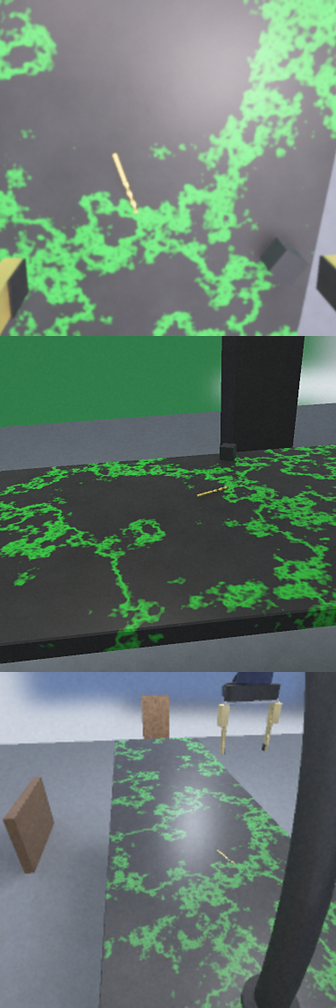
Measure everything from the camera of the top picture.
In camera coordinates, point (6, 334) has a depth of 17.9 in.
Looking through the camera, the cube at pixel (284, 261) is about 16.4 in away.
The picture puts point (171, 110) at a depth of 15.7 in.
The Euclidean distance from the cube at pixel (284, 261) to point (189, 147) measures 6.8 in.
The real-world distance between point (6, 334) and point (228, 232) is approximately 12.6 in.
Checking point (243, 287) against point (281, 66), the one with less depth is point (281, 66).
